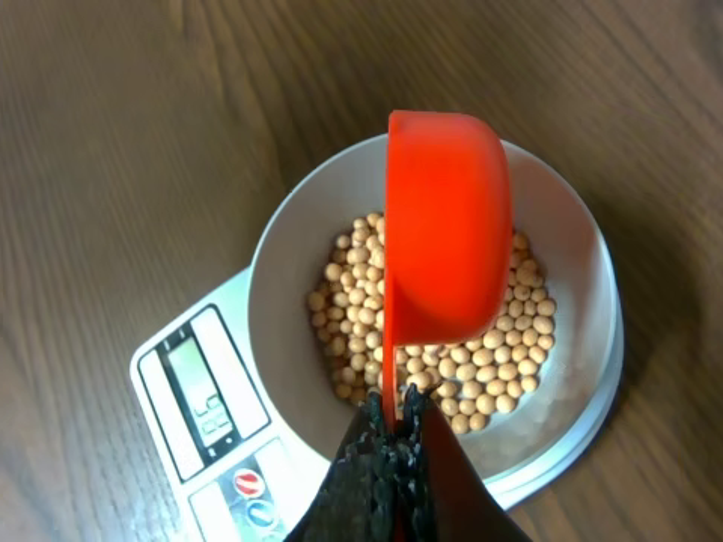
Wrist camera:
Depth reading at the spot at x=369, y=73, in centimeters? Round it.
It's roughly 29 cm from the lens.

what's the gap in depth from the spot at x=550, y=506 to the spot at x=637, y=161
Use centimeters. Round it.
The gap is 3 cm.

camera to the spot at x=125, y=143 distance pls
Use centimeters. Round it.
32 cm.

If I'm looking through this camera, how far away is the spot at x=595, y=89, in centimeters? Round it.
The camera is 25 cm from the spot at x=595, y=89.

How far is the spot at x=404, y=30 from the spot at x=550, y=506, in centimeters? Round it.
Around 27 cm, point to point.

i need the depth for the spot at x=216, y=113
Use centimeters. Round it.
Somewhere near 31 cm.

